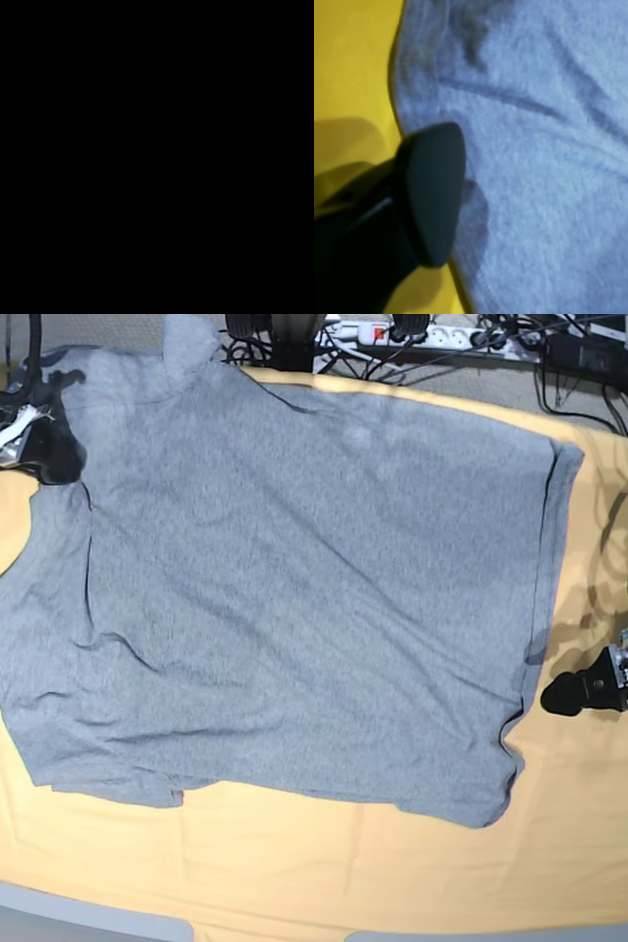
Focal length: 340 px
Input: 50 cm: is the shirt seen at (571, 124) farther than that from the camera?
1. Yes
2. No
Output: 2. No
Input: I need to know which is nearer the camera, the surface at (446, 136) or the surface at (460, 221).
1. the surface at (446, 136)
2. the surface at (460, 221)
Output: 1. the surface at (446, 136)
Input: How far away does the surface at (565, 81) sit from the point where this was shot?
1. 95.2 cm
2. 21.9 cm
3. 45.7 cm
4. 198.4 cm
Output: 2. 21.9 cm
